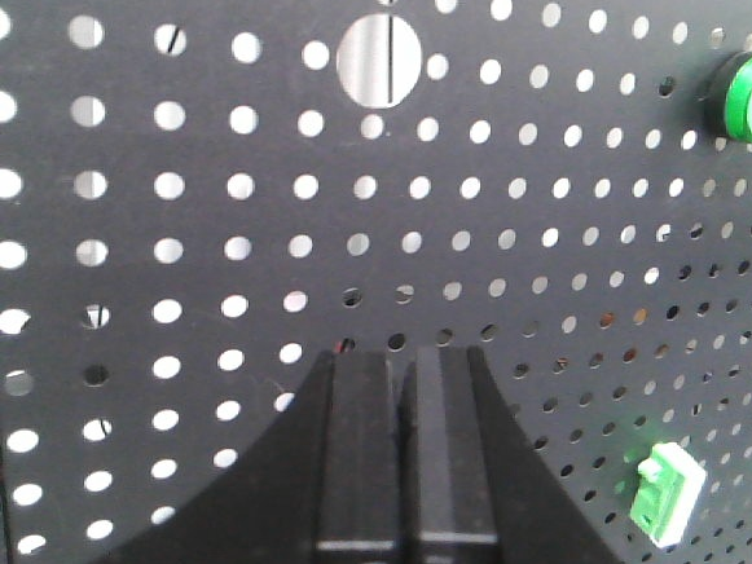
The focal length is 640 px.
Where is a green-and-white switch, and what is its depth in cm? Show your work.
Position in the image: (667, 494)
Edge pixels: (647, 534), (682, 448)
Span in the image = √((682 − 647)² + (534 − 448)²) = 93 px
Real span ≈ 3.9 cm
Distance from the camera = focal length × real span ÷ span in the image = 640 × 3.9 ÷ 93 = 26.8 cm
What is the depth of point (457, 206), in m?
0.18
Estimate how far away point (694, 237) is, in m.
0.23
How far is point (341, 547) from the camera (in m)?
0.07
